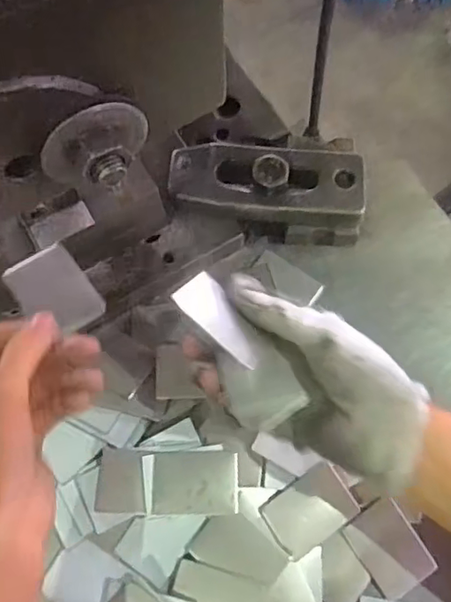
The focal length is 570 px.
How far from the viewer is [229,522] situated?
33.4 cm

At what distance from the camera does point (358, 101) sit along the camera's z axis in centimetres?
145.2

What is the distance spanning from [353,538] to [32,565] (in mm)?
180

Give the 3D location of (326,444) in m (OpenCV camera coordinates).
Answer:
(0.050, 0.070, 0.286)

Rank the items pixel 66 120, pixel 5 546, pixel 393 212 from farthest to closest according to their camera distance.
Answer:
pixel 393 212
pixel 5 546
pixel 66 120

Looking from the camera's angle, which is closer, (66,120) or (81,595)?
(66,120)

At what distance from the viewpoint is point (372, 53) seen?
1409 mm

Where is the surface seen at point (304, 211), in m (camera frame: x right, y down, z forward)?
(0.053, -0.060, 0.376)

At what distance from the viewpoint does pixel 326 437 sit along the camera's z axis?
0.285m

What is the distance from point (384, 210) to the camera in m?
0.403

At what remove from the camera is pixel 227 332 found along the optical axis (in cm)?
29.5

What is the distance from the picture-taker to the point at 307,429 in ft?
0.956

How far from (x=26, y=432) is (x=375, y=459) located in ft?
0.532

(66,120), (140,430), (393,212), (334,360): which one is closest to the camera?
(66,120)

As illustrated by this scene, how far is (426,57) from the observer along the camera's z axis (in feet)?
4.445

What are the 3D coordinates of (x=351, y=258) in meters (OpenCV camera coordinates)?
(0.090, -0.031, 0.400)

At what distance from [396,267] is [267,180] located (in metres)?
0.111

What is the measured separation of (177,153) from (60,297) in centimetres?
14.2

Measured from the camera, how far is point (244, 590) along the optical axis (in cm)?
32.5

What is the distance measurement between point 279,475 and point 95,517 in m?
0.108

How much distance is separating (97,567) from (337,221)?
0.831 feet

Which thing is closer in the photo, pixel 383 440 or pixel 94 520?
pixel 383 440

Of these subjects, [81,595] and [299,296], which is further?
[299,296]
